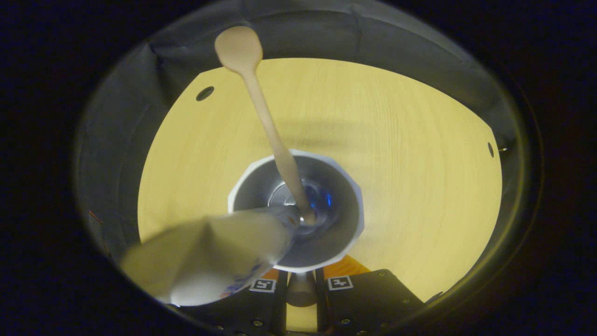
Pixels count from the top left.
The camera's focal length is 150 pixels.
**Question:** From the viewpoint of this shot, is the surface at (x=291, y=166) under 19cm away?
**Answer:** Yes.

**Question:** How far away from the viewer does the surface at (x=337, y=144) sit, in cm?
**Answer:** 21cm.

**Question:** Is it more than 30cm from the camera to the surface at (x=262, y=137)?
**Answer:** No.

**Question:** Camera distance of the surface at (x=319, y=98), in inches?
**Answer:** 9in.

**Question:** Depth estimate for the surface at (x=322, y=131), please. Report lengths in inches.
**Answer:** 8in.

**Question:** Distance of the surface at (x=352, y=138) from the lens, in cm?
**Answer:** 21cm.

